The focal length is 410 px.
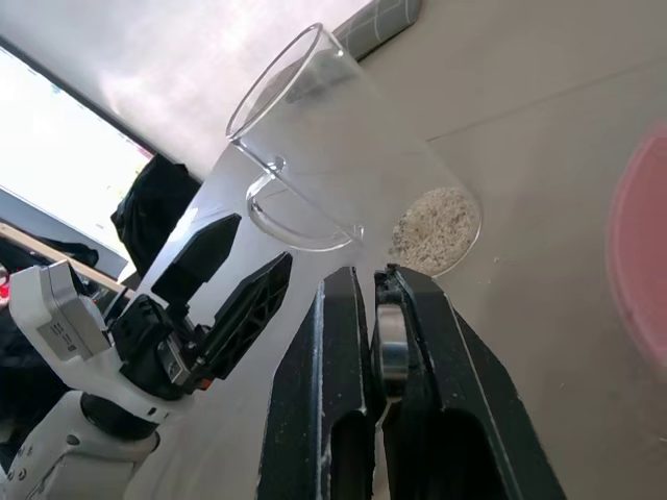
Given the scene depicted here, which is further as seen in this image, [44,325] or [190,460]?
[190,460]

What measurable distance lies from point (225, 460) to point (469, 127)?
0.27 metres

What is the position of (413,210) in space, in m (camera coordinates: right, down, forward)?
(0.048, -0.022, 0.233)

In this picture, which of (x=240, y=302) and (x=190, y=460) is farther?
(x=190, y=460)

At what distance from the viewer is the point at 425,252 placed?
23.1 cm

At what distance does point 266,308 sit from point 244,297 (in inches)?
0.58

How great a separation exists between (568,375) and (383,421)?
0.11 m

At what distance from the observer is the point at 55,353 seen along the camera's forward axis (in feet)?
0.69

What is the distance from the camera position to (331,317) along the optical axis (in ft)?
0.24

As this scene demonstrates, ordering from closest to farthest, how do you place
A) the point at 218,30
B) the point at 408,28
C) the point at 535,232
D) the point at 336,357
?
the point at 336,357
the point at 535,232
the point at 408,28
the point at 218,30

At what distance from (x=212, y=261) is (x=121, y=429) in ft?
0.37

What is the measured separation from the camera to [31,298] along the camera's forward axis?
0.20 meters

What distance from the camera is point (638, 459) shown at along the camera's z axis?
0.391ft

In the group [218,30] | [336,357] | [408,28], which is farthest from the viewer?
[218,30]

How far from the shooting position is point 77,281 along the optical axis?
0.23 metres

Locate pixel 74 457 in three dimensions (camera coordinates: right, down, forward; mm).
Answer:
(-144, 118, 231)

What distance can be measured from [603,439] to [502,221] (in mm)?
111

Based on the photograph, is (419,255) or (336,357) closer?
(336,357)

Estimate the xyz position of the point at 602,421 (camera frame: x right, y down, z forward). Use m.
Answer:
(0.087, 0.055, 0.130)

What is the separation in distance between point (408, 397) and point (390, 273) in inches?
1.41

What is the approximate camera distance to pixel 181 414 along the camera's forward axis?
9.86 inches

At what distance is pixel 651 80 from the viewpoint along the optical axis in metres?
0.19

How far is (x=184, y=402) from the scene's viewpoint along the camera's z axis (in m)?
0.25
